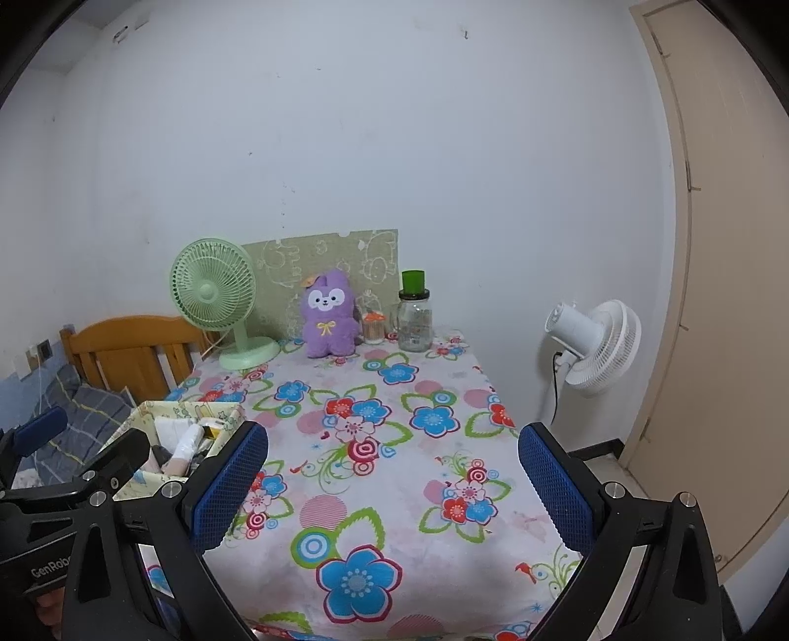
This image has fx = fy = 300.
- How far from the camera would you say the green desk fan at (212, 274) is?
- Approximately 55.2 centimeters.
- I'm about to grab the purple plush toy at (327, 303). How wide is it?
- 12.7 centimeters
